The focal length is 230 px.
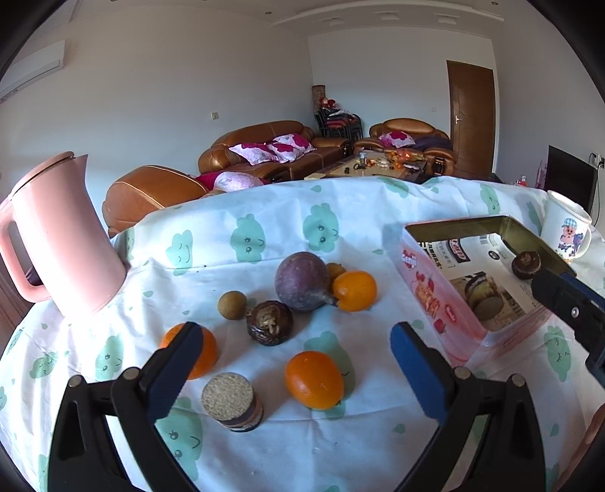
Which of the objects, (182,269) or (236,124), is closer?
(182,269)

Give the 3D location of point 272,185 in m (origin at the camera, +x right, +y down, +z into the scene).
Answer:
(-0.032, -0.101, 0.308)

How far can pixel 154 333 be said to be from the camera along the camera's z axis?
188mm

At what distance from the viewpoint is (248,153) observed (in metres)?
2.17

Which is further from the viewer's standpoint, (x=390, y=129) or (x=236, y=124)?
(x=390, y=129)

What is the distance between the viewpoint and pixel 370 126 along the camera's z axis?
11.881ft

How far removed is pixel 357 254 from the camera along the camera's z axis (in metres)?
0.26

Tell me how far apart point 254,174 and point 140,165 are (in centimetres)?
118.0

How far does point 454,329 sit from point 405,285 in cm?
8.4

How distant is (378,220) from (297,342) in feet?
0.59

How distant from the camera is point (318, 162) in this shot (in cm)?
258.0

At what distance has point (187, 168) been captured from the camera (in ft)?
7.29

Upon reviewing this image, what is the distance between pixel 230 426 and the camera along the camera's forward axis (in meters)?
0.11

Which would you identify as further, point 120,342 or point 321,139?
point 321,139

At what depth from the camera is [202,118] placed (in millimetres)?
2153

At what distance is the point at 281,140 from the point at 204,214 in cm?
276.8

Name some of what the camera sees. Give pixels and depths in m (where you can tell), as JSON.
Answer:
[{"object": "small cork-topped jar", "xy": [232, 402], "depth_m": 0.113}, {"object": "dark wrinkled fruit", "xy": [269, 323], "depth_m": 0.170}, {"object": "pink jug", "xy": [64, 234]}, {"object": "orange", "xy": [314, 379], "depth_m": 0.122}, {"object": "purple passion fruit", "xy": [302, 280], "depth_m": 0.179}]

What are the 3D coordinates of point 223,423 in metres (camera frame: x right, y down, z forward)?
(-0.043, 0.097, 0.107)
